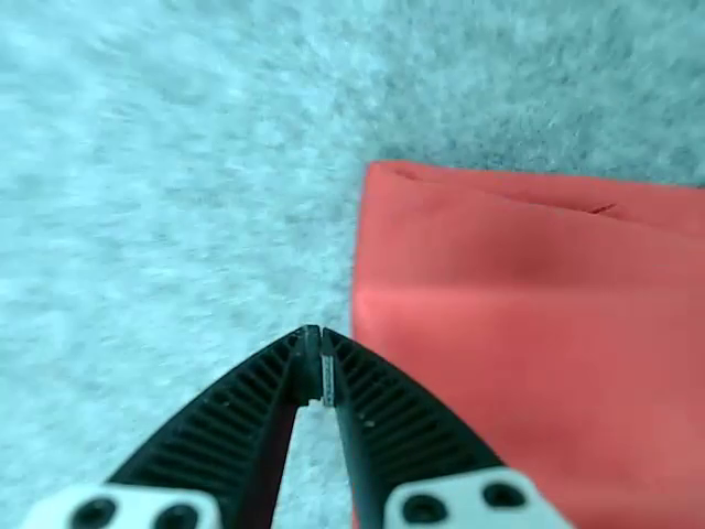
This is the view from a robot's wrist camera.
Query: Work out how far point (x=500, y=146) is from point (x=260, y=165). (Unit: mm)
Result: Best guess: 71 millimetres.
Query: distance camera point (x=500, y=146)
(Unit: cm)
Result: 14.6 centimetres or so.
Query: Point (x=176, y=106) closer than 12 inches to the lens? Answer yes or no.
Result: yes
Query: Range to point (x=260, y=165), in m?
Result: The camera is 0.150 metres from point (x=260, y=165).
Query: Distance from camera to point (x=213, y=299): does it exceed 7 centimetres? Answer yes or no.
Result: yes
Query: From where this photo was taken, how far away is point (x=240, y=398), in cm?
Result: The camera is 10.3 centimetres from point (x=240, y=398).
